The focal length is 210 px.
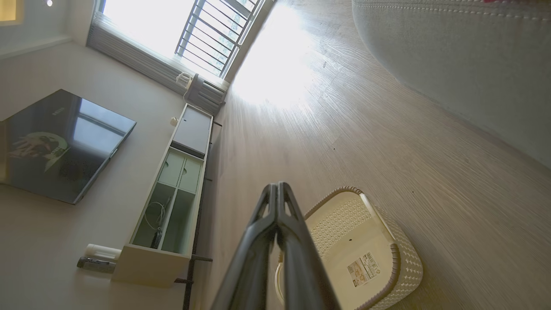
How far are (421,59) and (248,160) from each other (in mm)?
1244

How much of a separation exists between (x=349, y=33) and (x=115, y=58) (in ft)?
11.361

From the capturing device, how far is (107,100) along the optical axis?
7.530 feet

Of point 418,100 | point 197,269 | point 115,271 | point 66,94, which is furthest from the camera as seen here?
point 66,94

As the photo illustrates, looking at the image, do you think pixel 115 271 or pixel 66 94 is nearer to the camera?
pixel 115 271

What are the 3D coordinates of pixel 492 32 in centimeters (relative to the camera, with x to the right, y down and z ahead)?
(17.9, -10.0, 16.3)

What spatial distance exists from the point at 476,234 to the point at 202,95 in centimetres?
304.9

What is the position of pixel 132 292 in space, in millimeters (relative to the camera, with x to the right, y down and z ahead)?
(-834, 819, 1196)

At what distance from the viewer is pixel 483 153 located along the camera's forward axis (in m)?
0.396

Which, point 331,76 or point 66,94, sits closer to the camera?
point 331,76

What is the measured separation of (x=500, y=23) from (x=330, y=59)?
3.131 ft

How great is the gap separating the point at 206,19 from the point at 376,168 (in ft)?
11.266

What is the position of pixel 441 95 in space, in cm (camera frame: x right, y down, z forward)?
(27.7, -9.6, 34.3)

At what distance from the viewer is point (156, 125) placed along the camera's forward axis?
7.978 ft

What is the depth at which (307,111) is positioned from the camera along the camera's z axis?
1.035 m

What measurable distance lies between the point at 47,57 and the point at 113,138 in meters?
1.617

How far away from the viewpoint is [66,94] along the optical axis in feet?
6.376

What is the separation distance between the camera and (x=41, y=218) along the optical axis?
1.204m

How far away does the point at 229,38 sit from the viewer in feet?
10.488

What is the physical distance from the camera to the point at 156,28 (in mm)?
3072

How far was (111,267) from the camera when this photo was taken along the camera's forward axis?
47.26 inches

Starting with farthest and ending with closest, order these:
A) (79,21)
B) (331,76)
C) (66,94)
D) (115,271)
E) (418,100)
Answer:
(79,21), (66,94), (115,271), (331,76), (418,100)

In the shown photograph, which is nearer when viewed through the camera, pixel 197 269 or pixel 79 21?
pixel 197 269
